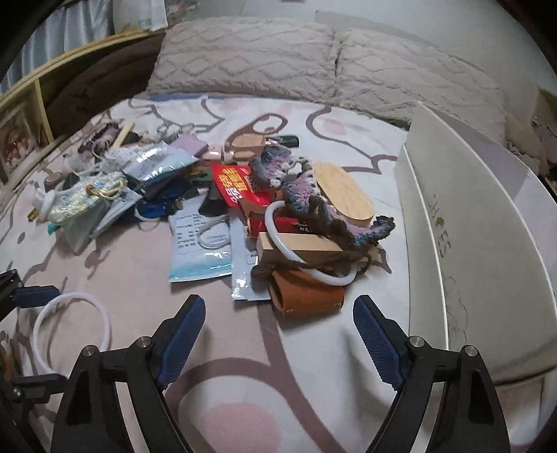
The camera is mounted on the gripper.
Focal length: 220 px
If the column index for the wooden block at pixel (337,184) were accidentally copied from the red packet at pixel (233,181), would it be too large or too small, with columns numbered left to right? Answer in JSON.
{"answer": "too small"}
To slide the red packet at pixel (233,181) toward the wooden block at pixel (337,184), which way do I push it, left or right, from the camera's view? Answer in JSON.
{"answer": "right"}
